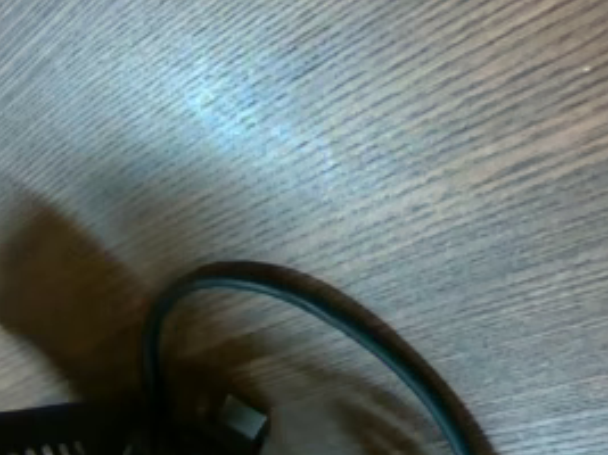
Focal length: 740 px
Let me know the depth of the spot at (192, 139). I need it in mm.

221 mm

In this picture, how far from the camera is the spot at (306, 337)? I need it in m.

0.224 m

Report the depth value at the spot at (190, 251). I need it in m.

0.236 m

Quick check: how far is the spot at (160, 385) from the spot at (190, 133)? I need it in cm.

9.3 cm

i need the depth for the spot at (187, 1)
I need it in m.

0.206 m

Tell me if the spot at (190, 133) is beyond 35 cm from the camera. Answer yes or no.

no

